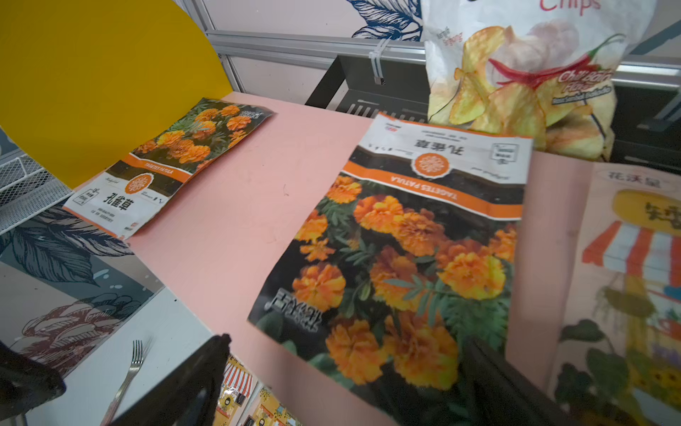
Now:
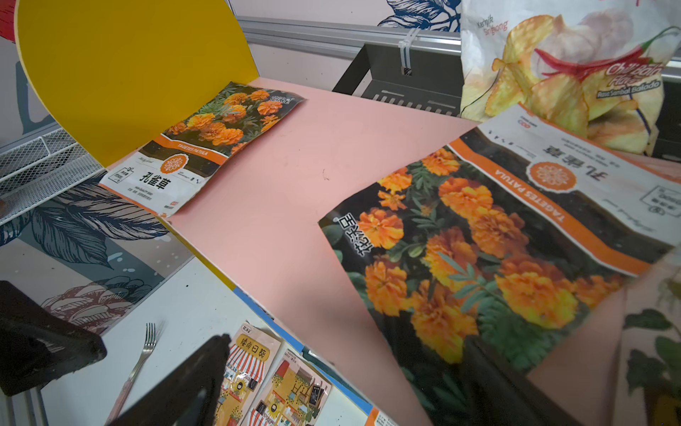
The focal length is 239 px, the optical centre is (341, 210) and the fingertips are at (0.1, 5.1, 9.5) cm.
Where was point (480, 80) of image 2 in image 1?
[445, 88]
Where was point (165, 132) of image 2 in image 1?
[134, 152]
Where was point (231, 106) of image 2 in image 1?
[201, 122]
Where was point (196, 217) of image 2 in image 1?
[156, 239]
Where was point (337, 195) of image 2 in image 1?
[295, 211]
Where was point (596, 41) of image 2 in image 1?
[544, 51]
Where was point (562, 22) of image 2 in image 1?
[512, 33]
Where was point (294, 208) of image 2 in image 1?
[252, 226]
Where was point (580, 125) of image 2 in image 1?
[537, 131]
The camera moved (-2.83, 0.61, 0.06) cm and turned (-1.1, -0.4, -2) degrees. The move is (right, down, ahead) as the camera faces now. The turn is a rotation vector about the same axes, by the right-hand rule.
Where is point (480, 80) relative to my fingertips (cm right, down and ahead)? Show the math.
Same point in image 1: (445, 88)
Lens distortion: small
With the camera's turn undone = (445, 88) rotated by (1.1, 0.4, 2) degrees = (452, 86)
Parallax in x = 452 - 480 = -28 px
Pixels from centre = 452 - 341 = 111 px
Depth = (focal length · move right - pixels from centre · move ahead) / parallax = (239 · (-2.83) - 111 · 0.06) / (-28) = (-676.37 - 6.66) / (-28) = -683.03 / (-28) = 24.4 cm
Right of the camera ≈ 14.2 cm
Down from the camera ≈ -12.4 cm
Offset = (right, down, depth) - fingertips = (14.2, -12.4, 24.4) - (0.1, 5.1, 9.5) = (14.1, -17.5, 14.9) cm
Is that point where the fingertips would close? no
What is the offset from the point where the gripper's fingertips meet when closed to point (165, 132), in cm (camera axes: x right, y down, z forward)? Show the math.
Same point in image 1: (134, 152)
Lens distortion: small
With the camera's turn undone = (134, 152) rotated by (1.1, 0.4, 2) degrees = (138, 140)
Parallax in x = 138 - 165 = -27 px
Pixels from centre = 138 - 341 = -203 px
Depth = (focal length · move right - pixels from centre · move ahead) / parallax = (239 · (-2.83) - (-203) · 0.06) / (-27) = (-676.37 - (-12.18)) / (-27) = -664.19 / (-27) = 24.6 cm
Right of the camera ≈ -18.2 cm
Down from the camera ≈ -7.4 cm
Offset = (right, down, depth) - fingertips = (-18.2, -7.4, 24.6) - (0.1, 5.1, 9.5) = (-18.3, -12.5, 15.1) cm
Is that point where the fingertips would close? no
